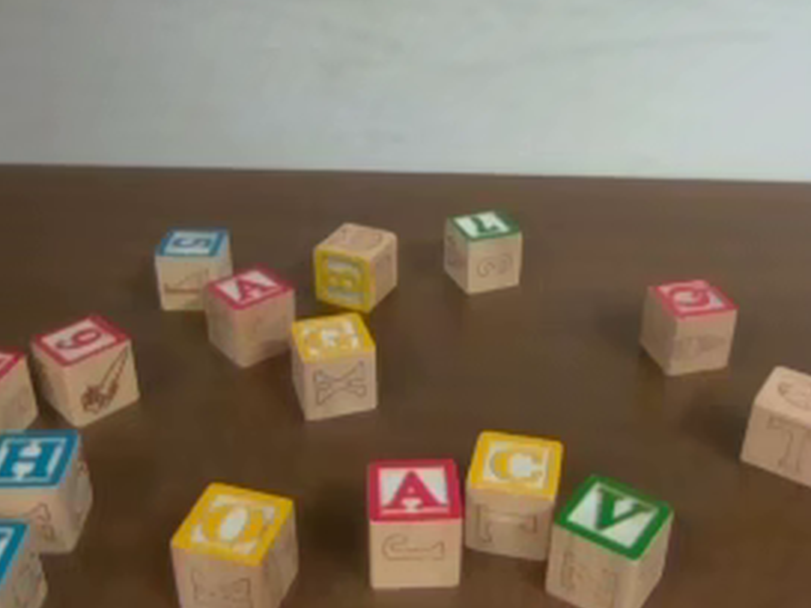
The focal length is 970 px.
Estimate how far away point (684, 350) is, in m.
0.428
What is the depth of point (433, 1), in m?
0.570
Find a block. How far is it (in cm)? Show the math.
Location: (234, 540)
Endpoints: (173, 542), (295, 569)
Size in pixels = √((295 − 173)² + (569 − 542)²) = 125 px
True size ≈ 4.1 cm
Distance from the camera = focal length × true size / size in pixels = 970 × 4.1 / 125 = 31.8 cm
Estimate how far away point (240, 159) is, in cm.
62.3
